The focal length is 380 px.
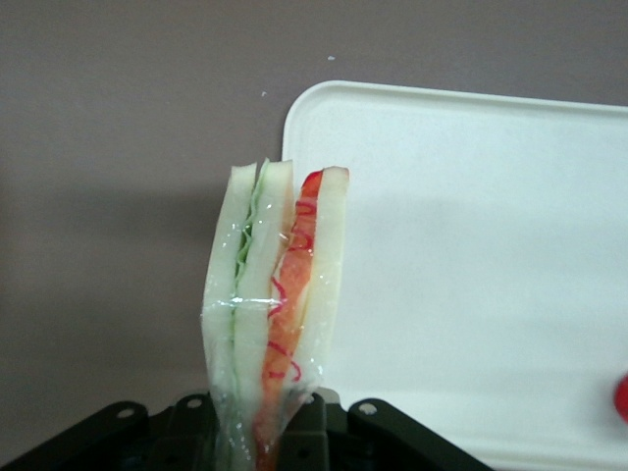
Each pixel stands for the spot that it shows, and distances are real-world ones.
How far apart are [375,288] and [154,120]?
0.20 metres

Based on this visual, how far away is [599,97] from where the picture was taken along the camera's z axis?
0.26m

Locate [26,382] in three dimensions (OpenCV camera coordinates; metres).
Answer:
(-0.226, 0.110, 0.295)

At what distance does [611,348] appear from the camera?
28.2cm

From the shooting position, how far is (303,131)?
0.862 feet

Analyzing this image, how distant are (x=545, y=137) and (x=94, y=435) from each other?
0.30 m

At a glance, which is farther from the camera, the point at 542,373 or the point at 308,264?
the point at 542,373

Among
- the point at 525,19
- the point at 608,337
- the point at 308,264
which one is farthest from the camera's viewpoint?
the point at 608,337

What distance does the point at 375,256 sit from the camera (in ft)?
0.90

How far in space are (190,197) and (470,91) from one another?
209 mm

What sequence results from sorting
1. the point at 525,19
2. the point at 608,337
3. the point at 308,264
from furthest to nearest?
the point at 608,337
the point at 525,19
the point at 308,264

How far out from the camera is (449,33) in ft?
0.83

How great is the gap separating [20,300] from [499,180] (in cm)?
36.4

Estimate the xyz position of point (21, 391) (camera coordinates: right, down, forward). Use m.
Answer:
(-0.231, 0.117, 0.296)

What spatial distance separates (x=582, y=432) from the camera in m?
0.29

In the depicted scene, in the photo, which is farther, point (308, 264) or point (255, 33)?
point (255, 33)

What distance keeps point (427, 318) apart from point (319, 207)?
0.18m

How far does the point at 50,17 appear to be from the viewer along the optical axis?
0.844 feet

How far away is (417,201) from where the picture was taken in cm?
26.8

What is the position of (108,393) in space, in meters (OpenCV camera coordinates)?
(-0.162, 0.120, 0.295)

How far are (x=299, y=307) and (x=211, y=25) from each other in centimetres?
22.6

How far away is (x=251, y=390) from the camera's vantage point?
111 mm
